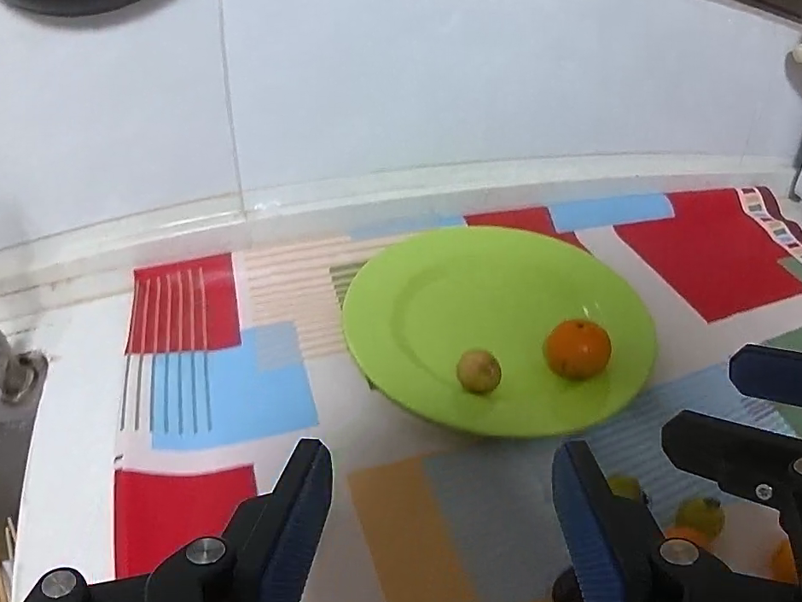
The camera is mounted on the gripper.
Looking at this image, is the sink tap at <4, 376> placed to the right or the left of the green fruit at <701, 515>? Left.
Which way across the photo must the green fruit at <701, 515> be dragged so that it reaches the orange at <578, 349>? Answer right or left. Left.
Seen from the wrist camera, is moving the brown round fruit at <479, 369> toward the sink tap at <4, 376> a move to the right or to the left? Left.
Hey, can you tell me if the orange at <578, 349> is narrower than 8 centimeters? Yes.
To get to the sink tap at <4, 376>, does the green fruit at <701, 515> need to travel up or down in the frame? Up.
